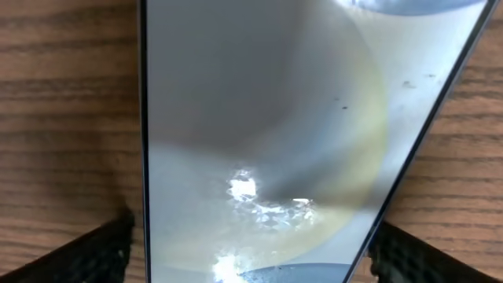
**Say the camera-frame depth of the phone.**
Roughly 0.065m

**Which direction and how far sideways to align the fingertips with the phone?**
0.012m right

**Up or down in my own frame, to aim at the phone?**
Up

